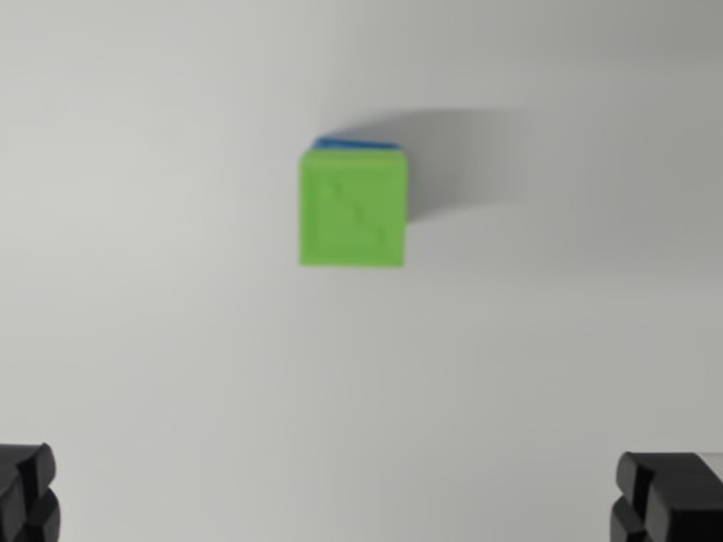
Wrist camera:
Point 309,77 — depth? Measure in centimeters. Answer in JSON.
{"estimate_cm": 43.3}
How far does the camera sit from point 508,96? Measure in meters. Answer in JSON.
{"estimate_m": 0.436}
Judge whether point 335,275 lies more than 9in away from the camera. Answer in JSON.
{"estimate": true}
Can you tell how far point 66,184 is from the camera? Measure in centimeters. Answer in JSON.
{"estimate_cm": 45.1}
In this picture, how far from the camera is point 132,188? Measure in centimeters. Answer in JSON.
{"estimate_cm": 45.2}
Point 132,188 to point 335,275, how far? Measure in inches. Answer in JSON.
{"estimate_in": 5.6}
